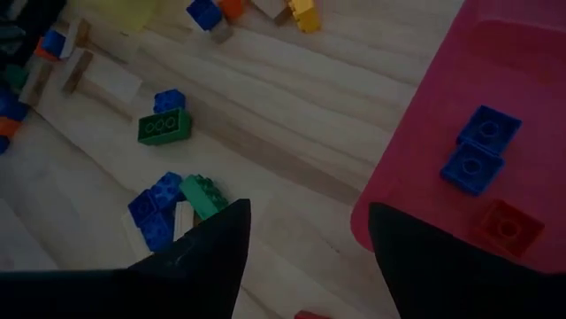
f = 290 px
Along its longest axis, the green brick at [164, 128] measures 7.1 cm.
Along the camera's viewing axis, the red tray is 25.9 cm out.
